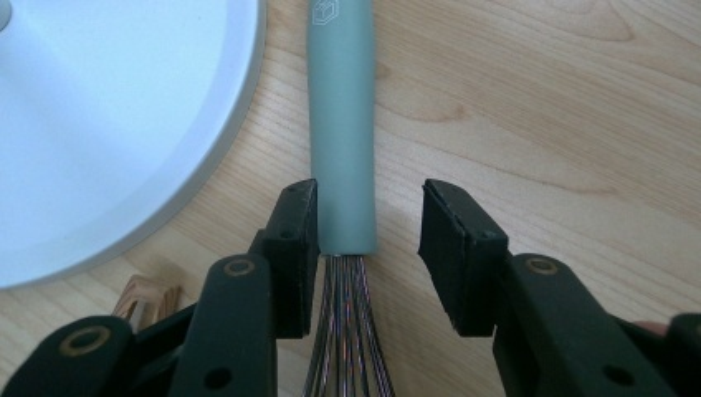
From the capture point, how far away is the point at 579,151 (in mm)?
138

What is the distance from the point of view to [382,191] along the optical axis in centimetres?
13.8

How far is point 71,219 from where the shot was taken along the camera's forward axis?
0.419 ft

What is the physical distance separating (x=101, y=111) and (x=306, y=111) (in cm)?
7.6

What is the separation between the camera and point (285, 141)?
141 mm

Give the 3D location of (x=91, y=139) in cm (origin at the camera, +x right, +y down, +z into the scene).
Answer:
(-9.5, -2.2, 13.1)

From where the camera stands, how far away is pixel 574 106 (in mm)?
141

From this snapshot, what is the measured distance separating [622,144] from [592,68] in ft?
0.106

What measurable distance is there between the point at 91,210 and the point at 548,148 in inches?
6.75

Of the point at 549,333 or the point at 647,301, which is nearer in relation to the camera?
the point at 549,333

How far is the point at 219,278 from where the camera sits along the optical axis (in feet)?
0.219

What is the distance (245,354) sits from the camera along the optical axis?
0.051 m

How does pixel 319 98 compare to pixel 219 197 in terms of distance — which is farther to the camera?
pixel 219 197

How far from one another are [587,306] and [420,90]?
0.339 ft

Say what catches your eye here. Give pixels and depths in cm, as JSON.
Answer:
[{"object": "grey-green handle", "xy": [343, 124], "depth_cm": 10.1}]

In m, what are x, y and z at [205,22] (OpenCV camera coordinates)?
(-0.054, -0.067, 0.135)

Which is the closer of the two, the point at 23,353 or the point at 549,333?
the point at 549,333

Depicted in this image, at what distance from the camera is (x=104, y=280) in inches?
5.31
